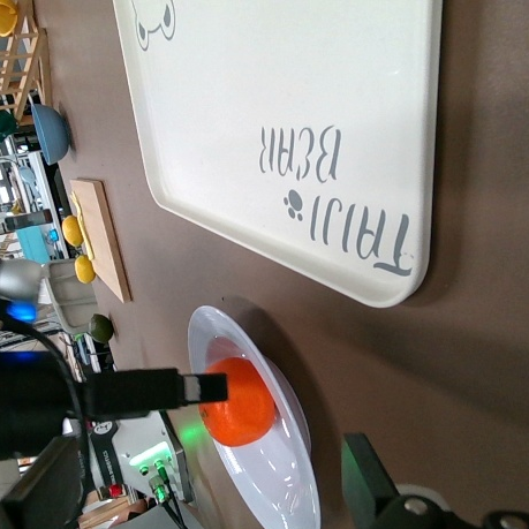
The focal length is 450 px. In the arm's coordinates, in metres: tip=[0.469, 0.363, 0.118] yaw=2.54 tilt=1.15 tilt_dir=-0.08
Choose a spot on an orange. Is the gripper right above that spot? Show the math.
Orange: at (236, 421)
Spot straight below the gripper: (437, 339)
Error right in the image ≈ -0.111 m
Error up in the image ≈ -0.150 m
Image right, in the arm's axes = (cos(yaw), sin(yaw)) = (cos(2.54), sin(2.54)) = (-0.824, 0.566)
Image up, in the arm's axes = (-sin(yaw), cos(yaw)) = (-0.566, -0.824)
Move = error right × image right + error up × image up = -0.111 × (-0.824, 0.566) + (-0.150) × (-0.566, -0.824) = (0.176, 0.061) m
Goal = tip + move = (0.469, 0.363) + (0.176, 0.061) = (0.645, 0.424) m
Length of the move = √(0.176² + 0.061²) = 0.186 m
Lined up (within 0.02 m)? 0.186 ≥ 0.02, so no
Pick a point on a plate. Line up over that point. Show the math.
Plate: at (270, 469)
Spot straight below the gripper: (437, 339)
Error right in the image ≈ -0.110 m
Error up in the image ≈ -0.239 m
Image right, in the arm's axes = (cos(yaw), sin(yaw)) = (cos(2.54), sin(2.54)) = (-0.824, 0.566)
Image up, in the arm's axes = (-sin(yaw), cos(yaw)) = (-0.566, -0.824)
Move = error right × image right + error up × image up = -0.110 × (-0.824, 0.566) + (-0.239) × (-0.566, -0.824) = (0.226, 0.135) m
Goal = tip + move = (0.469, 0.363) + (0.226, 0.135) = (0.695, 0.498) m
Length of the move = √(0.226² + 0.135²) = 0.263 m
Lined up before moving (within 0.02 m)? 0.263 ≥ 0.02, so no
